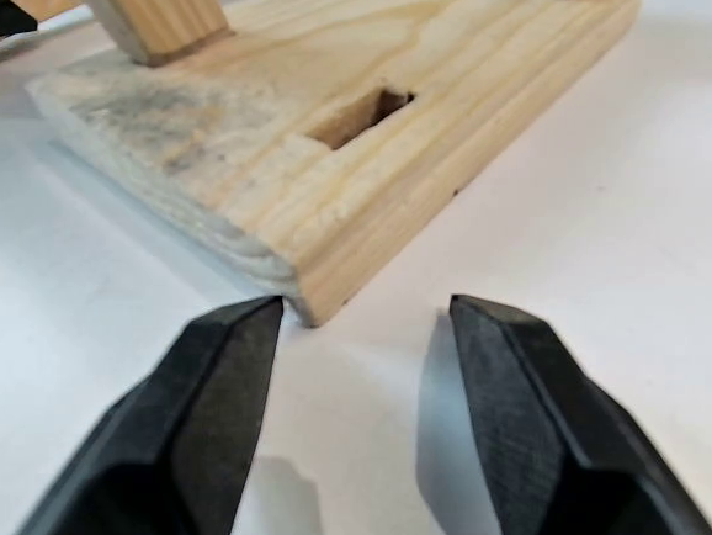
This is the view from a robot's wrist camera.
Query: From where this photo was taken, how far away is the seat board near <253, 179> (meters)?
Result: 0.103 meters
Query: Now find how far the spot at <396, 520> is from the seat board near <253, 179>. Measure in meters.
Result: 0.089 meters
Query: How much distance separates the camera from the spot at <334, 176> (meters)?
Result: 0.101 meters
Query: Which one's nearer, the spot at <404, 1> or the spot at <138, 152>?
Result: The spot at <138, 152>
